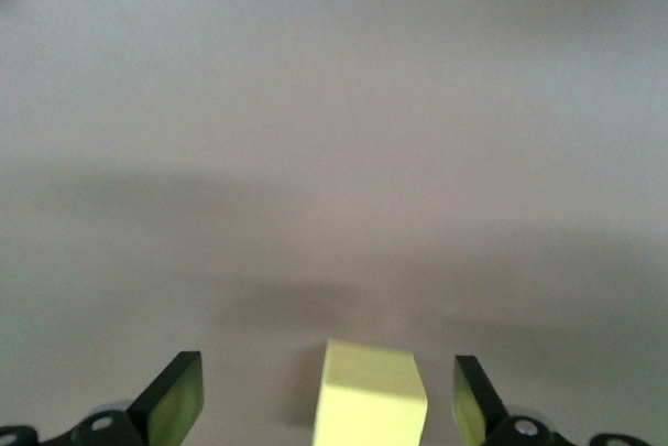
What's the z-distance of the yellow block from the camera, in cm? It's about 24.3 cm away.
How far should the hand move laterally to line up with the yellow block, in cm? That's 1.7 cm right.
